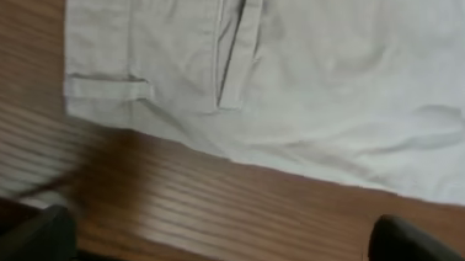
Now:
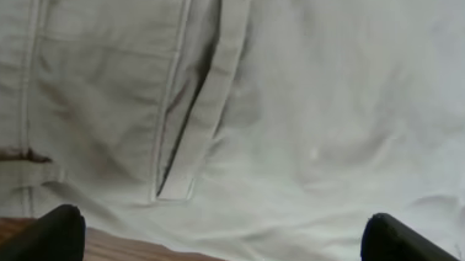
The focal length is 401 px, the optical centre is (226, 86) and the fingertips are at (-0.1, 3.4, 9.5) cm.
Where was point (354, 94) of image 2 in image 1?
[353, 16]
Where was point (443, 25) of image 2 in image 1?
out of view
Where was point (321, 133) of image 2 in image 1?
[334, 47]
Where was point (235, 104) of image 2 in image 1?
[266, 28]
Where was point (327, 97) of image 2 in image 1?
[333, 19]
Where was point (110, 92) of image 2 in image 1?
[180, 26]
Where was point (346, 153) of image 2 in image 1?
[356, 64]
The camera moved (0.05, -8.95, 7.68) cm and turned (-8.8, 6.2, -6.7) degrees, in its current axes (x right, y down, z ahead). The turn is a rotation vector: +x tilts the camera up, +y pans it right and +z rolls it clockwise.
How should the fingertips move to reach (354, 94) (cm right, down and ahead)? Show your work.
Same point in image 1: (353, 16)
Lens distortion: small
With the camera's turn undone = (353, 16) rotated by (8.8, -6.2, 6.7) degrees = (321, -33)
Shift in y = -33 - 94 = -127 px
Pixels from centre = -33 - 86 = -119 px
Depth = (focal length * move down - pixels from centre * move ahead) / shift = (401 * (-8.95) - (-119) * 7.68) / (-127) = (-3588.95 - (-913.92)) / (-127) = -2675.03 / (-127) = 21.1 cm
Right of the camera = (x - centre x) * depth / focal length = (354 - 226) * 21.1 / 401 = 6.7 cm
Down from the camera = (y - centre y) * depth / focal length = (94 - 86) * 21.1 / 401 = 0.4 cm
Offset = (right, down, depth) - fingertips = (6.7, 0.4, 21.1) - (-0.1, 3.4, 9.5) = (6.8, -3.0, 11.6) cm
Would closing now pinch that exact spot? no
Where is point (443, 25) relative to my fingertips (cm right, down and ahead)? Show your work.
Same point in image 1: out of view, so can't triangulate
Depth by eye: about 21.4 cm
Right of the camera = (x - centre x) * depth / focal length = (443 - 226) * 21.4 / 401 = 11.6 cm
Down from the camera = (y - centre y) * depth / focal length = (25 - 86) * 21.4 / 401 = -3.3 cm
Offset = (right, down, depth) - fingertips = (11.6, -3.3, 21.4) - (-0.1, 3.4, 9.5) = (11.7, -6.7, 11.9) cm
Would closing now pinch that exact spot? no
